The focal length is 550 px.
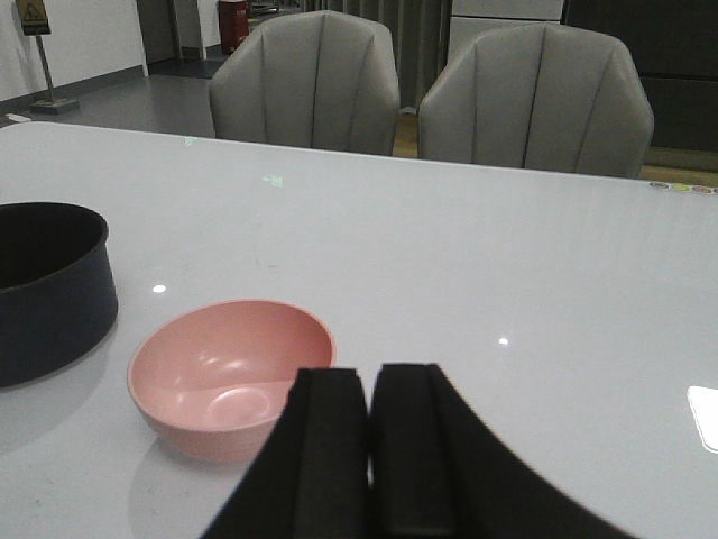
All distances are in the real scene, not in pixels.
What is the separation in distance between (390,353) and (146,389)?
0.635 feet

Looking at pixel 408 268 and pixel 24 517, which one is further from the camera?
pixel 408 268

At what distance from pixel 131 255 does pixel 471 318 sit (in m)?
0.366

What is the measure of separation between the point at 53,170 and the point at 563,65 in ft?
3.281

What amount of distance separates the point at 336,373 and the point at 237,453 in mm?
242

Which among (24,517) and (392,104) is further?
(392,104)

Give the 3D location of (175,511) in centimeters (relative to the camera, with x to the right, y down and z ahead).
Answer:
(-10.6, 15.0, 32.7)

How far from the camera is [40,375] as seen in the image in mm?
426

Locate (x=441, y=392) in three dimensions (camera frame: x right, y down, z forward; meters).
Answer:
(0.016, 0.026, 0.106)

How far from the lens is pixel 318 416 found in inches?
3.94

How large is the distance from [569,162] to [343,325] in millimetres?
890

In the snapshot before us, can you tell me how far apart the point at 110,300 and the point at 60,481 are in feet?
0.549

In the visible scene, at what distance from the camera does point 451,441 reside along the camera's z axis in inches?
3.54

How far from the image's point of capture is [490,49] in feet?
3.986

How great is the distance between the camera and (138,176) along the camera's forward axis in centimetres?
81.3

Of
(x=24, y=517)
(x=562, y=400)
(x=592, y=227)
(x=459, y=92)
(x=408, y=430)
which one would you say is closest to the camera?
(x=408, y=430)

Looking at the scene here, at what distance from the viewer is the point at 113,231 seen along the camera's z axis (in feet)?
2.149

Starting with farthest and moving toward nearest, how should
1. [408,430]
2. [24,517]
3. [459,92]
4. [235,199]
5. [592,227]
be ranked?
[459,92] > [235,199] > [592,227] > [24,517] > [408,430]

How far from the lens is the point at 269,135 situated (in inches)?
55.86

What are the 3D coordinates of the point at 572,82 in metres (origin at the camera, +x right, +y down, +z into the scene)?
(0.458, -0.367, 1.176)

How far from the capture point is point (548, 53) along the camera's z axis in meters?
1.203

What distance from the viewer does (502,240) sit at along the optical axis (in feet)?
2.124

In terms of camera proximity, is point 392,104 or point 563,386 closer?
point 563,386
